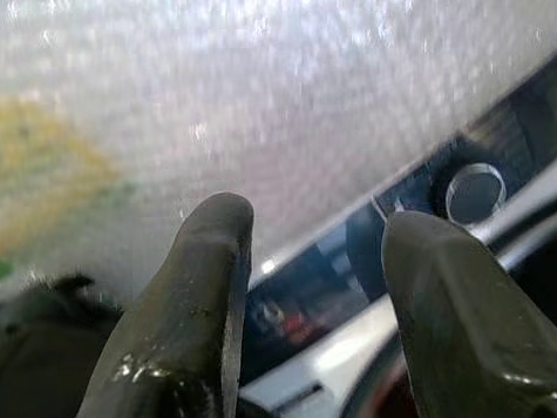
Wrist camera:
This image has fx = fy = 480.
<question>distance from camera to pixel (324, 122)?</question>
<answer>19.6 cm, roughly.</answer>
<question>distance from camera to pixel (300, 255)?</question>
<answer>25.9 cm, roughly.</answer>
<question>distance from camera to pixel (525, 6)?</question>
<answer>20.1 cm, roughly.</answer>
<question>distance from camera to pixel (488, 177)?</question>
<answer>29.7 cm, roughly.</answer>
